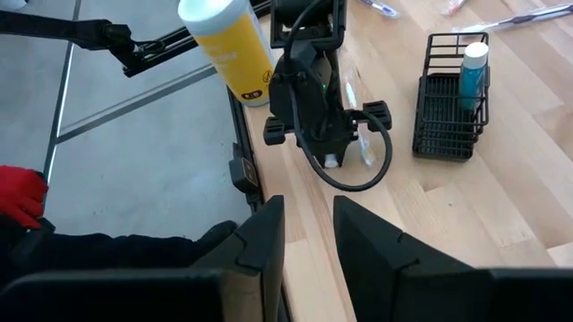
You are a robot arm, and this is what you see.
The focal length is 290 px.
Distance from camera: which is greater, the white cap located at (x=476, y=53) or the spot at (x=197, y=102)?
the spot at (x=197, y=102)
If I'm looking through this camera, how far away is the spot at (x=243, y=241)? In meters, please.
0.069 m
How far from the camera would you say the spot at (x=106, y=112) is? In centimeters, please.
210.7 cm
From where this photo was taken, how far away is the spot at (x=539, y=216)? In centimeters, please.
36.9 cm
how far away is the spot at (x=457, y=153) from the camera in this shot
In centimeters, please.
42.0 cm
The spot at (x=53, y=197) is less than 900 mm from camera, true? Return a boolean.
false
